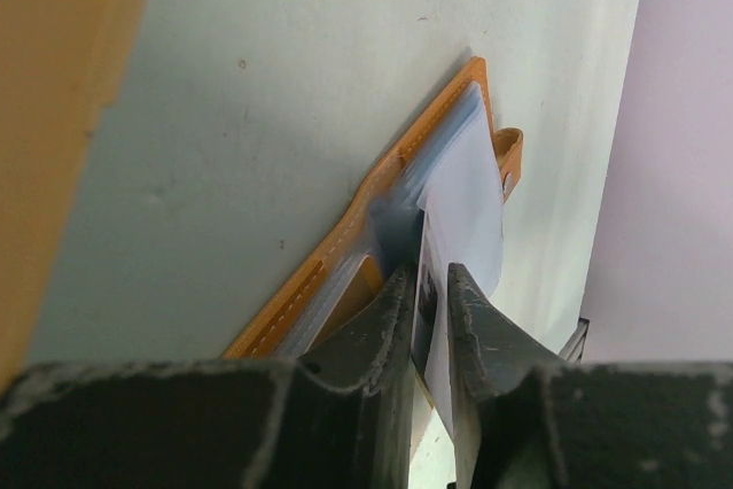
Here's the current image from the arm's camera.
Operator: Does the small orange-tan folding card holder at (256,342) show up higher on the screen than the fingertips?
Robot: No.
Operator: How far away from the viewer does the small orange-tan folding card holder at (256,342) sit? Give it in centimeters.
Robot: About 11 cm.
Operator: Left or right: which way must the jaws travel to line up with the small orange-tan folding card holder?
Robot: Left, that's it.
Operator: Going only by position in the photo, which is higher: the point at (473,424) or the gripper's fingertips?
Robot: In the photo, the gripper's fingertips appear higher than the point at (473,424).
